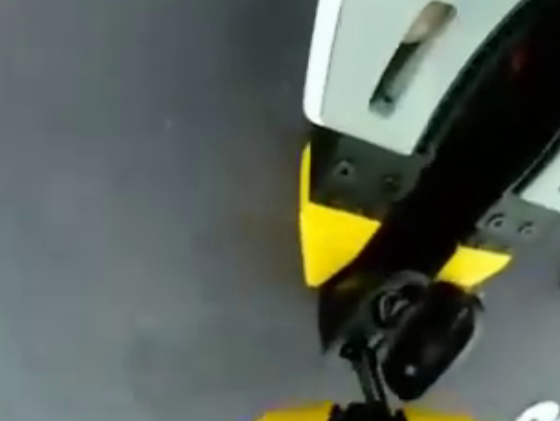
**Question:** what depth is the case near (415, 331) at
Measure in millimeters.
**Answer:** 105

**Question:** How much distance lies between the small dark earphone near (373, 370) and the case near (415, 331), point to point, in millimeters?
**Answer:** 23

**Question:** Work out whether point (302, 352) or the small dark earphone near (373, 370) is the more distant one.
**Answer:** point (302, 352)

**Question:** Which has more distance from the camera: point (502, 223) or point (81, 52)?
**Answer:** point (81, 52)

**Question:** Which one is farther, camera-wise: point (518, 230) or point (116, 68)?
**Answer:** point (116, 68)

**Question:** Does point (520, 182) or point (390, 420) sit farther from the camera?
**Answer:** point (390, 420)

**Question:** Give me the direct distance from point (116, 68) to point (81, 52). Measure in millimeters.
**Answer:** 15

